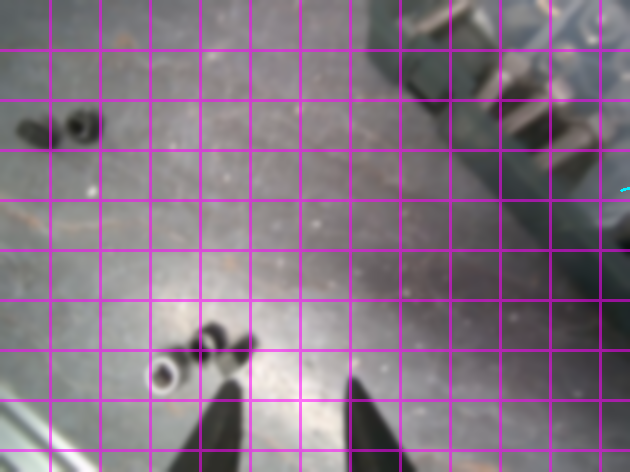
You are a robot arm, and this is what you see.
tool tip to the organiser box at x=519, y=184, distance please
The fingertips are 155 mm from the organiser box at x=519, y=184.
